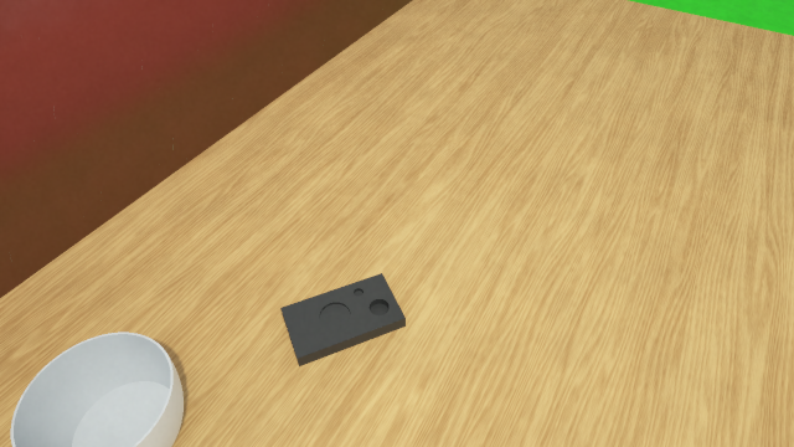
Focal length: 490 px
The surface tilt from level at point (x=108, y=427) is 0°.
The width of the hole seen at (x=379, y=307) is 2.3 cm.
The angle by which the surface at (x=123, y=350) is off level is 83°.
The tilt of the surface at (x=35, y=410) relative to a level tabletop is 85°.
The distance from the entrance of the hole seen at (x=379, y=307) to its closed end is 1.0 cm.
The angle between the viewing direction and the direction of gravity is 43°.
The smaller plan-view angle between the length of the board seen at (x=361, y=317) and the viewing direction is 66°.
